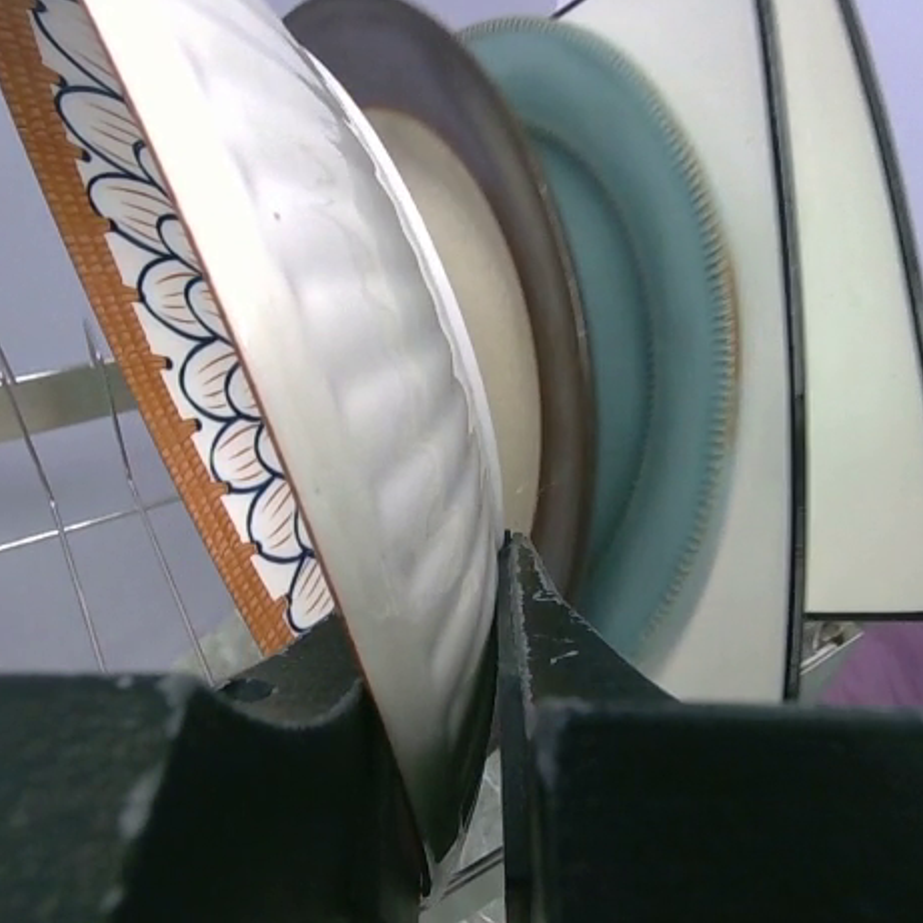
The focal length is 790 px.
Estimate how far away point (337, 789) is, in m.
0.060
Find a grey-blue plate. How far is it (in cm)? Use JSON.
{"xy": [667, 391], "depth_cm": 19.2}
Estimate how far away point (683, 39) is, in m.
0.200
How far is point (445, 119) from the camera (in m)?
0.175
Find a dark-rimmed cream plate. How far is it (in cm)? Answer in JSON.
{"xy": [487, 309], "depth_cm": 17.0}
